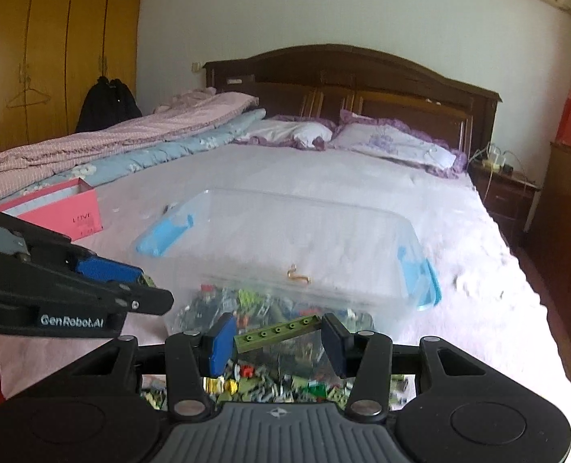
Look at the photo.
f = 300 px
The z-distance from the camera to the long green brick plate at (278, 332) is 141 millimeters.
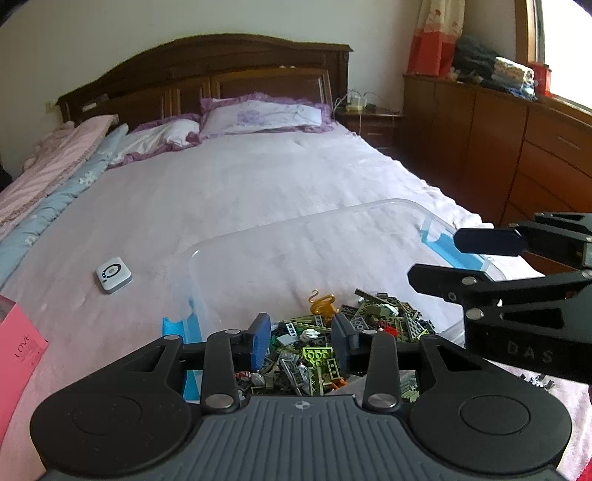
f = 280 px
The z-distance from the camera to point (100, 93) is 1257 millimeters.
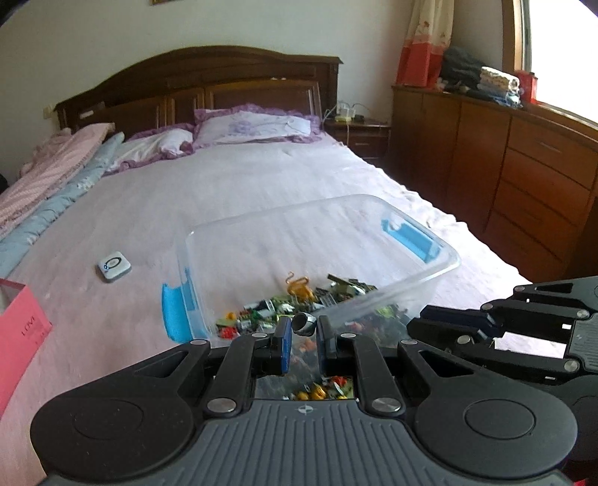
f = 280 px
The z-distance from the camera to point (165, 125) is 1474 millimeters.
